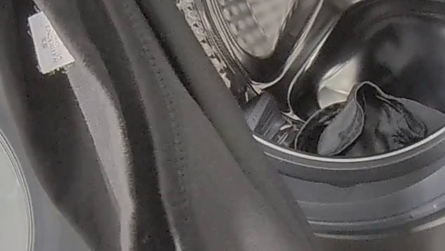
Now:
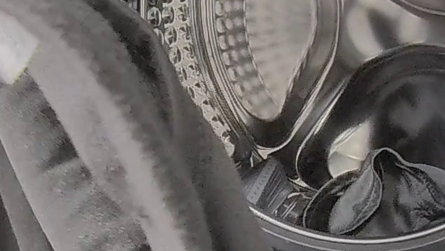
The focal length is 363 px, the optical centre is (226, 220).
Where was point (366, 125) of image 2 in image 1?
[353, 61]
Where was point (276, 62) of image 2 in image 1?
[269, 2]
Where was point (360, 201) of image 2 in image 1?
[345, 129]
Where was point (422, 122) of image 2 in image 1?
[406, 60]
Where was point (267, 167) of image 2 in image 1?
[262, 101]
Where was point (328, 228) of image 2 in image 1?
[317, 151]
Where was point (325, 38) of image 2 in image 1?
out of view
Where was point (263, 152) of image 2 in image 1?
[257, 87]
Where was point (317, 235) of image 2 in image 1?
[307, 156]
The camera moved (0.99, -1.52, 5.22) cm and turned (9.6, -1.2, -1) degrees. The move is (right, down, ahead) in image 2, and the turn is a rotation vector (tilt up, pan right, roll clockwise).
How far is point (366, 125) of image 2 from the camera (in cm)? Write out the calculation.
Match in image 1: (353, 61)
Lens distortion: too large to triangulate
Depth ≈ 46.7 cm
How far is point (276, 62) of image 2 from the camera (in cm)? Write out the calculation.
Match in image 1: (269, 2)
Lens distortion: too large to triangulate
Depth ≈ 46.2 cm
